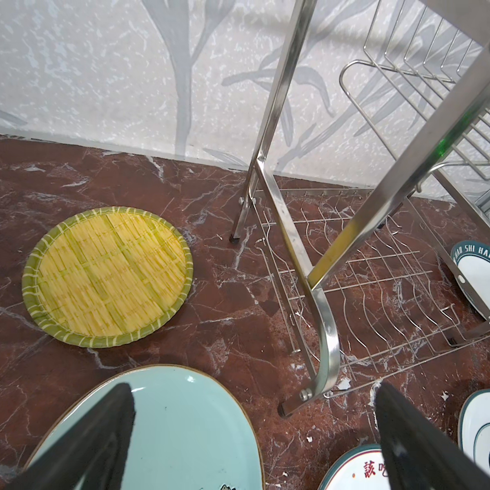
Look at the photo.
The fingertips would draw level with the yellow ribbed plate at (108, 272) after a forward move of 227 millimetres.
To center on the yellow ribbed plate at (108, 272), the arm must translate left.
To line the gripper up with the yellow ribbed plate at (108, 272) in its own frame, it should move 179 millimetres to the left and 92 millimetres down.
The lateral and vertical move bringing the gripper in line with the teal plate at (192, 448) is 61 millimetres to the left and 195 millimetres down.
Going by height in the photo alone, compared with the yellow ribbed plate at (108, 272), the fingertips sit lower.
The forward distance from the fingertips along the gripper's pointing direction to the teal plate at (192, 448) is 93 millimetres.
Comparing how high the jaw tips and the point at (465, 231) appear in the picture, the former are lower.
